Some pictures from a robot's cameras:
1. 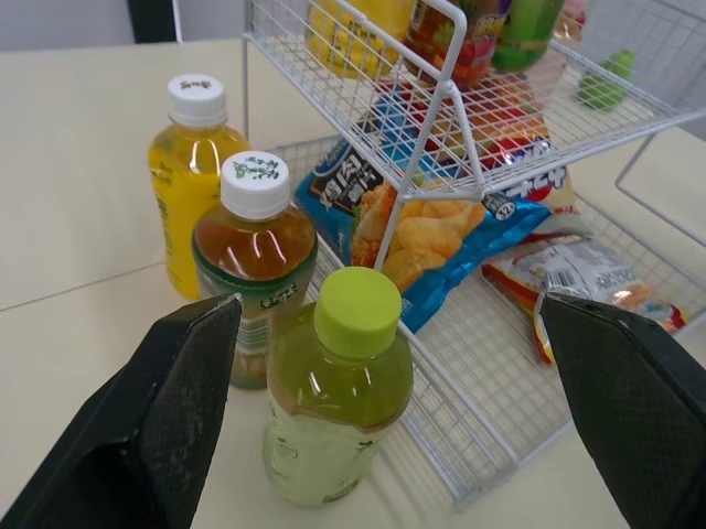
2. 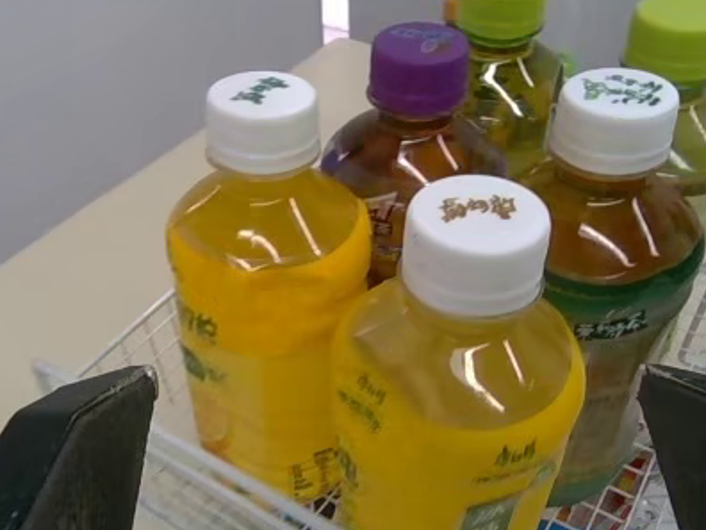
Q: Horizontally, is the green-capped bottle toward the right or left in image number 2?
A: right
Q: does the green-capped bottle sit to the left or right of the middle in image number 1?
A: right
